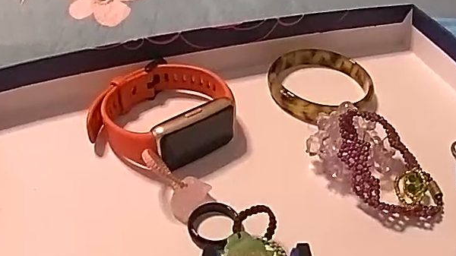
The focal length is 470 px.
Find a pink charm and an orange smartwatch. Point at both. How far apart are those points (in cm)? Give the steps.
Pink charm: pixel (191, 194), depth ≈ 19.7 cm
Orange smartwatch: pixel (203, 129), depth ≈ 21.2 cm
Gap across the image ≈ 2.8 cm
Depth gap = 21.2 - 19.7 = 1.5 cm
Total distance = √(gap across the image² + depth gap²) = √(2.8² + 1.5²) = 3.2 cm
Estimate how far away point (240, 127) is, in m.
0.242
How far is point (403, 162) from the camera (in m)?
0.225
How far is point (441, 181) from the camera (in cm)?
22.5
